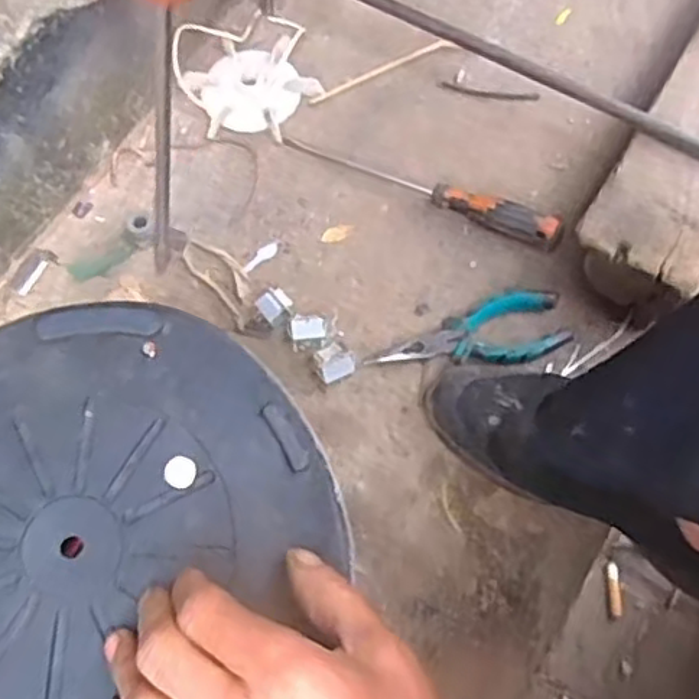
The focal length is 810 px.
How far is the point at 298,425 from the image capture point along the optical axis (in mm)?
411

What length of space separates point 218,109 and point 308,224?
147 mm

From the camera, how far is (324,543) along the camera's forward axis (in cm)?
39.0

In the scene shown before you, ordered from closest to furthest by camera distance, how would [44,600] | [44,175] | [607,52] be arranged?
[44,600] → [44,175] → [607,52]

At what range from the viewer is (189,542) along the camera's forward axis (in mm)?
385

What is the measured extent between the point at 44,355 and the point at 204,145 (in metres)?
0.384

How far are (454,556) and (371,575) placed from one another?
0.064 meters

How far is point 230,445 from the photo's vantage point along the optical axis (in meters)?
0.401

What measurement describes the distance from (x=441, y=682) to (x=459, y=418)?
190mm

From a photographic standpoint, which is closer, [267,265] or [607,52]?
[267,265]

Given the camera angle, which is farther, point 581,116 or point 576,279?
point 581,116

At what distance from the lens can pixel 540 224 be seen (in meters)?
0.687

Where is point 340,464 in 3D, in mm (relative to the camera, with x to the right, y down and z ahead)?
(-9, 88, 624)

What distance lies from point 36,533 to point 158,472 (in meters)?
0.065

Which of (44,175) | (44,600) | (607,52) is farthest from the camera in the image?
(607,52)

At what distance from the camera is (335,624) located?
34.0 cm

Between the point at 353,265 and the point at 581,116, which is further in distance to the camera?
the point at 581,116

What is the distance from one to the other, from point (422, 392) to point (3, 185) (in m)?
0.371

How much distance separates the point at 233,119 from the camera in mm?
744

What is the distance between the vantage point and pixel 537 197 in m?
0.733

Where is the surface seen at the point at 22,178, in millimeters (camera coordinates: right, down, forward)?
(-265, -139, 626)

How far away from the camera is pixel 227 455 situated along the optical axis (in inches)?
15.75

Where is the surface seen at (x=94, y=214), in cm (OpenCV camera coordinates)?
(-23.0, -12.2, 70.3)
